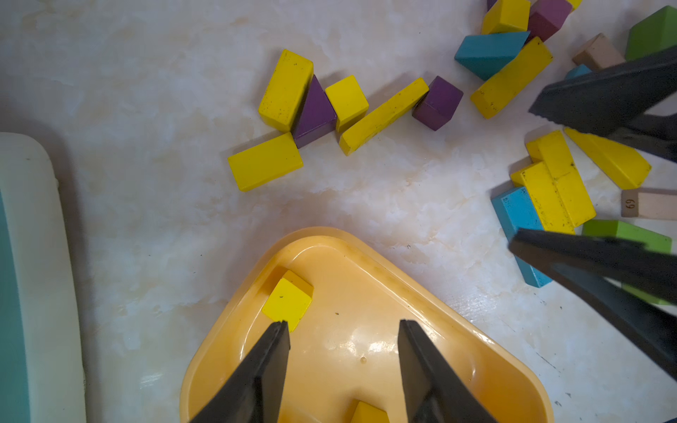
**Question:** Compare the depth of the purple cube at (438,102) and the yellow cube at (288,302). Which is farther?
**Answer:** purple cube

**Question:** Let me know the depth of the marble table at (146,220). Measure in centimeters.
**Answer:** 21.1

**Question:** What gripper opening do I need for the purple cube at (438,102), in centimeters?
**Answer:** 3.0

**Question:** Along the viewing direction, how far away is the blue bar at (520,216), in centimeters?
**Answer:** 23.2

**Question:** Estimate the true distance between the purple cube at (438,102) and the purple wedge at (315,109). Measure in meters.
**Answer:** 0.111

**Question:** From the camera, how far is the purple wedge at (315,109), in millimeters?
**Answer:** 204

